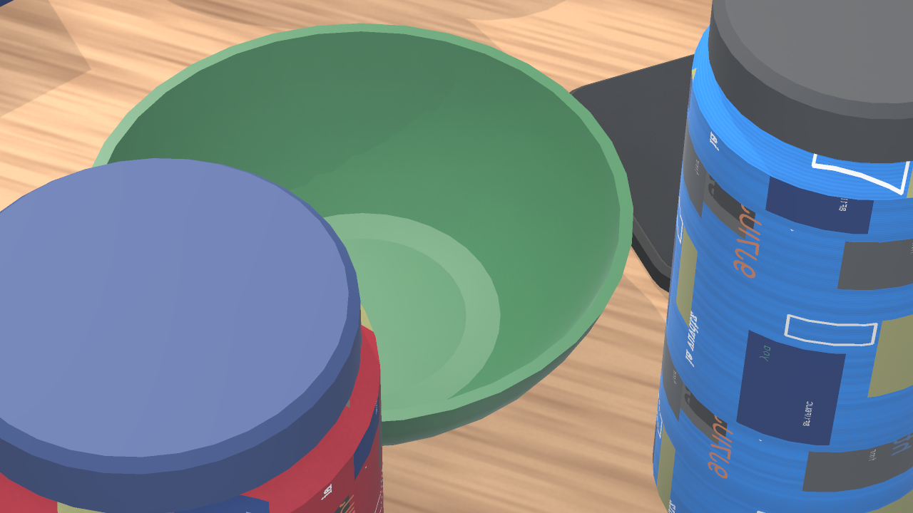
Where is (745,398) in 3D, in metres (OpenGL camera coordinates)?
(0.058, -0.029, -0.513)

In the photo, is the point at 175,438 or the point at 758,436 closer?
the point at 175,438

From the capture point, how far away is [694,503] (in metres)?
0.548

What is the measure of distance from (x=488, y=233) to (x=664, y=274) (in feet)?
0.143

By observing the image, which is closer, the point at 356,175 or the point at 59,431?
the point at 59,431

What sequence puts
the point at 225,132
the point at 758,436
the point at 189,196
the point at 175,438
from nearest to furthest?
the point at 175,438, the point at 189,196, the point at 758,436, the point at 225,132

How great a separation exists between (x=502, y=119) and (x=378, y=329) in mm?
60

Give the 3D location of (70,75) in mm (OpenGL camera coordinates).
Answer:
(-101, 47, -665)

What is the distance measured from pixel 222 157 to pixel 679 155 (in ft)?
0.372

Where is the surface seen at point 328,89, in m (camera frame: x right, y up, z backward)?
(-0.031, 0.041, -0.623)

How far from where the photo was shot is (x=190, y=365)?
432mm

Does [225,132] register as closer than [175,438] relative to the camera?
No

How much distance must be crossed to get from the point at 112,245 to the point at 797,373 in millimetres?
139

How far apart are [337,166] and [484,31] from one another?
0.074 meters

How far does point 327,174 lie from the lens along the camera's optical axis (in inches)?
24.64

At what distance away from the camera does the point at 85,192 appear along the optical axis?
0.460 meters

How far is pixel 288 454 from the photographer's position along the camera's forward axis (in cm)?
43.1

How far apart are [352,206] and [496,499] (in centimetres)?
9.3

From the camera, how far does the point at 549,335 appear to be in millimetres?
582

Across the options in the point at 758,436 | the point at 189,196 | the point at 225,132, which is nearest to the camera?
the point at 189,196

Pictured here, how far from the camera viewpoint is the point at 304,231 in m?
0.454

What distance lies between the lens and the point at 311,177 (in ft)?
2.051

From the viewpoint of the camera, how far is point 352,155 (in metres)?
0.626
